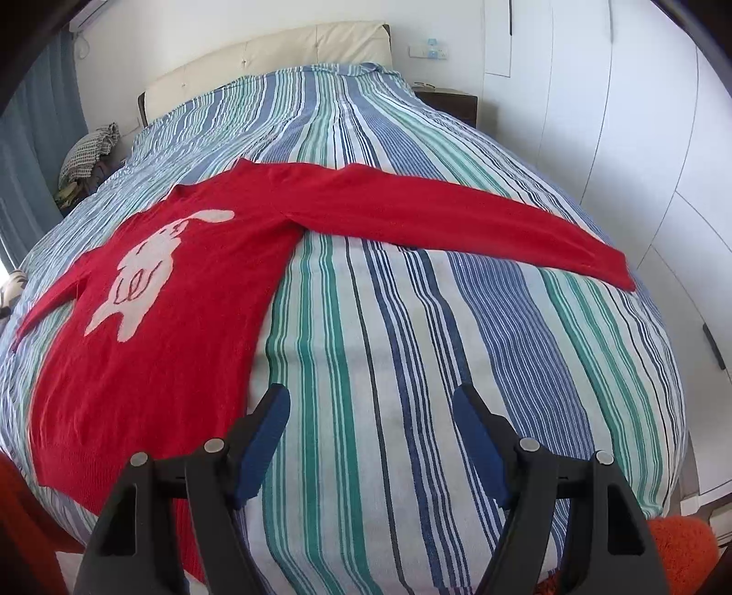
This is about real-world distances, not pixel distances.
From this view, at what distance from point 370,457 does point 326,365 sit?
60 mm

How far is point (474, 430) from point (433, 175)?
0.985 ft

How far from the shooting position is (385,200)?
0.271 meters

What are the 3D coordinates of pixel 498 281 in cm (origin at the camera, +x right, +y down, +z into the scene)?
(9.7, -2.5, 19.5)

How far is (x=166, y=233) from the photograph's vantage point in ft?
0.961

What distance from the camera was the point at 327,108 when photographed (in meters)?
0.776

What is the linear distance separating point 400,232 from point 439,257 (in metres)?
0.047

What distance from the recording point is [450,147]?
36.0 centimetres

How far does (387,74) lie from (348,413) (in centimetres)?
169.3

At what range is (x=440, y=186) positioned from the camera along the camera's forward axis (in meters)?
0.277

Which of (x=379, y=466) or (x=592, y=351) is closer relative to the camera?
(x=379, y=466)

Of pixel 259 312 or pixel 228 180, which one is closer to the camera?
pixel 259 312

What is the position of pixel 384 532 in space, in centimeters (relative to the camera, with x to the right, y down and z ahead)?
(0.7, 10.2, 10.4)

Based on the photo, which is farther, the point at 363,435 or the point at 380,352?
the point at 380,352

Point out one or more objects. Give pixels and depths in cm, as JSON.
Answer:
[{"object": "striped bed", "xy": [412, 366], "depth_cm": 15.9}]

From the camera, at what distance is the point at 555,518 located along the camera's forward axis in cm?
9.2

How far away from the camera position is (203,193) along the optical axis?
0.346 metres

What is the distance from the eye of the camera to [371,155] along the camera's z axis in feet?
1.164
